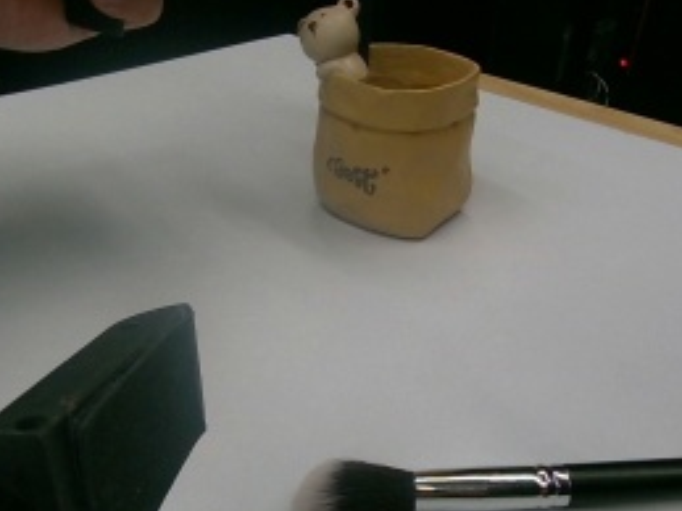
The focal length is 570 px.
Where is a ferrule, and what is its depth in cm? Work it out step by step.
Pixel: (464, 491)
Opposite edges: (417, 492), (570, 488)
Size in the image = sqrt((570 - 417)^2 + (492 - 488)^2) = 153 px
Physical size: about 4.4 cm
Distance from the camera = focal length * physical size / size in the image = 570 * 4.4 / 153 = 16.4 cm
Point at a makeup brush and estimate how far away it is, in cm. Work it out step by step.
Pixel: (359, 496)
Opposite edges: (292, 506), (674, 458)
Size in the image = sqrt((674 - 292)^2 + (506 - 458)^2) = 385 px
Physical size: about 11.6 cm
Distance from the camera = focal length * physical size / size in the image = 570 * 11.6 / 385 = 17.2 cm
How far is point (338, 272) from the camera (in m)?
0.272
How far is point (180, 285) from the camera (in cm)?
26.4
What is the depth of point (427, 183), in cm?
27.6
